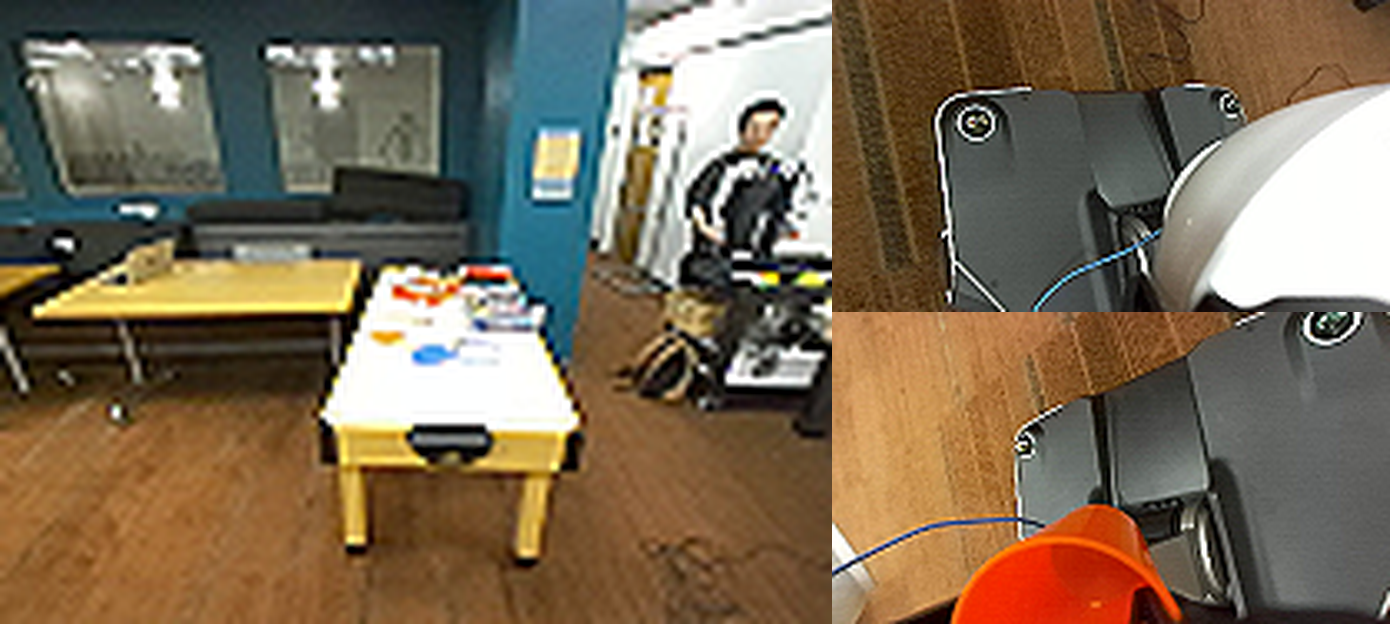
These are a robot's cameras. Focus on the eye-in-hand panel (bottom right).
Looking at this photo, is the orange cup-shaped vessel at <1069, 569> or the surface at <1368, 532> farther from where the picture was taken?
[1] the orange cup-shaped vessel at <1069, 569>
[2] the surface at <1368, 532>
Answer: 2
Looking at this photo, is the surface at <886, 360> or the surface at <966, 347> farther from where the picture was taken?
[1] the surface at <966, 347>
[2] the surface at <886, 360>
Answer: 2
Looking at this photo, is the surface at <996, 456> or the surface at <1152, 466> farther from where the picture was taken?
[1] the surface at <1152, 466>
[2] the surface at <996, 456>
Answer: 2
